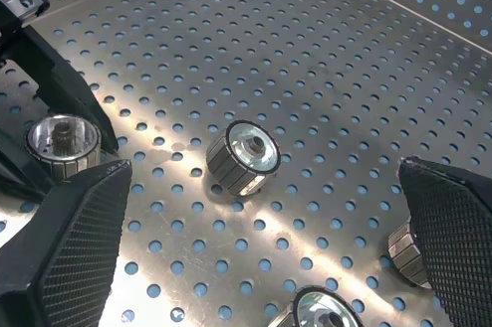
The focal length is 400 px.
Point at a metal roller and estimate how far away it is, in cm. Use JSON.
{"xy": [242, 158], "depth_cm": 21.5}
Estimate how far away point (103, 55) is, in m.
0.299
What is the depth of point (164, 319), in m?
0.190
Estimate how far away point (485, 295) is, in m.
0.069
